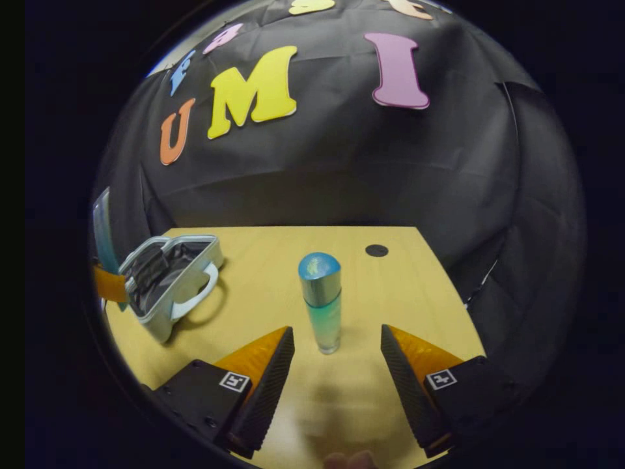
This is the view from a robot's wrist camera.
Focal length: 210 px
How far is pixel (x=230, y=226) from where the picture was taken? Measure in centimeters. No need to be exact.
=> 78 centimetres
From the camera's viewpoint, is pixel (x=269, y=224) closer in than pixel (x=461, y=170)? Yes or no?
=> no
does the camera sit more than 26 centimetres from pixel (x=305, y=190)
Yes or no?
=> yes
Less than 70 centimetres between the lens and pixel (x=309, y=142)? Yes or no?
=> yes
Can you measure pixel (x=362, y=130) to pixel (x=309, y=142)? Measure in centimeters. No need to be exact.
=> 16 centimetres
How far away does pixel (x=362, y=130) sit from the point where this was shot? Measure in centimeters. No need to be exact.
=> 53 centimetres
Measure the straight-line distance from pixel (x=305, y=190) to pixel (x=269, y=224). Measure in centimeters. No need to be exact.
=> 19 centimetres
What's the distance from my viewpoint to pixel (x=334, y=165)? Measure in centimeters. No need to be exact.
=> 60 centimetres
